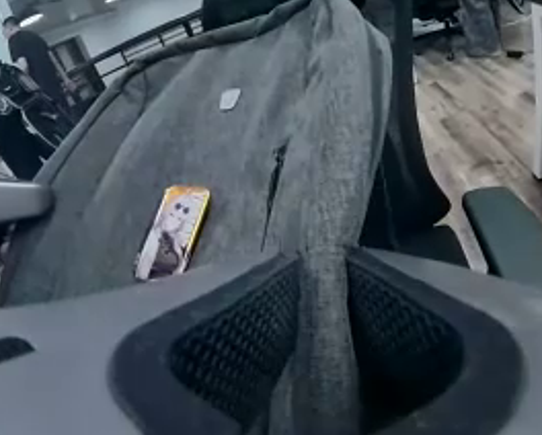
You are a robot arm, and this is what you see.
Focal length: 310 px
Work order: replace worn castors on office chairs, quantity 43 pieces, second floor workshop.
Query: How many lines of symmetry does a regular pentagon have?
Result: A regular pentagon has five lines of symmetry.
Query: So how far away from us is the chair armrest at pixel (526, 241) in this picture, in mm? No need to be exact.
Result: 326
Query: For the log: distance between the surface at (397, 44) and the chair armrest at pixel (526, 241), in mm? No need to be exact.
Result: 442
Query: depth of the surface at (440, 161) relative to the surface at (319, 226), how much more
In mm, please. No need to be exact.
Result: 1291
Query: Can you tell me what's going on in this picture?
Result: A dark grey garment is draped over an office chair, with a colourful illustrated phone-like item and a small pale piece lying on it, while a person in dark clothes stands in the background.
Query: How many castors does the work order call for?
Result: 43 pieces
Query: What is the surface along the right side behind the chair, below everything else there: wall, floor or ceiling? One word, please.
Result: Floor
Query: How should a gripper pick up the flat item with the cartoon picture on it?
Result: Gently, by its long edges.
